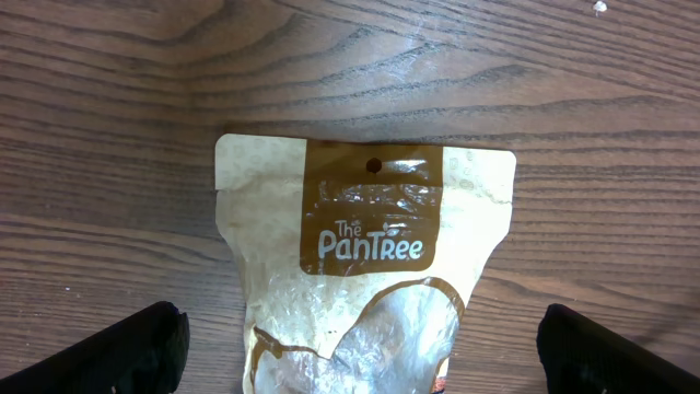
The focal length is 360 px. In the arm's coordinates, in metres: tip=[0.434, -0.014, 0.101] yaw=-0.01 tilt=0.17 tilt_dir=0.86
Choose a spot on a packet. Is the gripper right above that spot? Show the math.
Packet: at (363, 226)
Going straight down, the gripper lands at: (331, 214)
Offset right in the image ≈ 0.015 m
Offset up in the image ≈ -0.006 m
Image right, in the arm's axes = (cos(yaw), sin(yaw)) = (cos(-0.01), sin(-0.01)) = (1.000, -0.010)
Image up, in the arm's axes = (-sin(yaw), cos(yaw)) = (0.010, 1.000)
Move = offset right · image right + offset up · image up = 0.015 · (1.000, -0.010) + (-0.006) · (0.010, 1.000) = (0.015, -0.006) m
Target = tip + move = (0.434, -0.014) + (0.015, -0.006) = (0.449, -0.020) m
Distance to move = √(0.015² + (-0.006)²) = 0.016 m
Lined up (within 0.02 m)? 0.016 < 0.02, so yes
